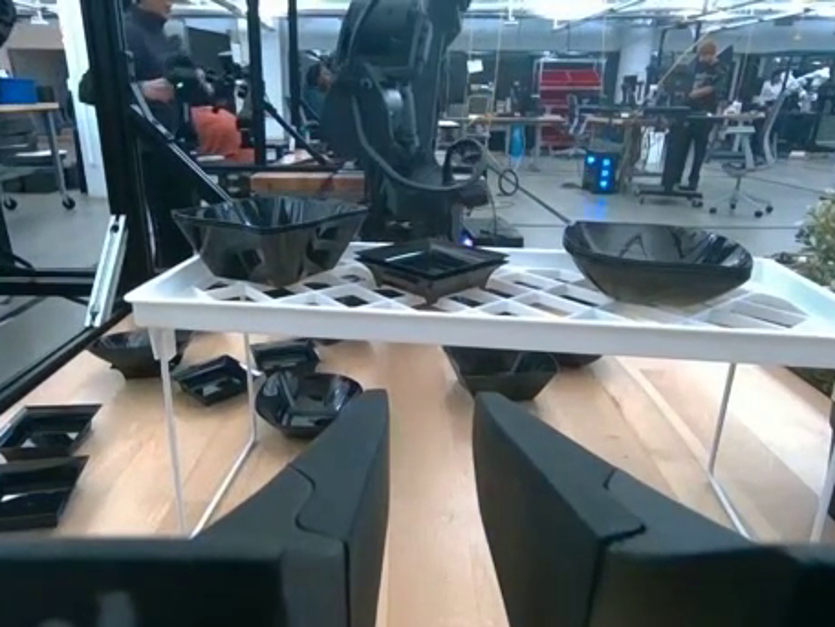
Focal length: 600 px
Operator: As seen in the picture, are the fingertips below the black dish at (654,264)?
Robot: yes
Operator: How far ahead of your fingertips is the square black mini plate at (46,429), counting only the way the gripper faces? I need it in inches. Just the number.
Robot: 11.7
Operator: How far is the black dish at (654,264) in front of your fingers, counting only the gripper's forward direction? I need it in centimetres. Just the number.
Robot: 17.3
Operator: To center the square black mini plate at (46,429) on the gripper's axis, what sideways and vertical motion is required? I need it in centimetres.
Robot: 26.4 left and 17.2 down
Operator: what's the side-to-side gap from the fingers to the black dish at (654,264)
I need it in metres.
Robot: 0.117 right
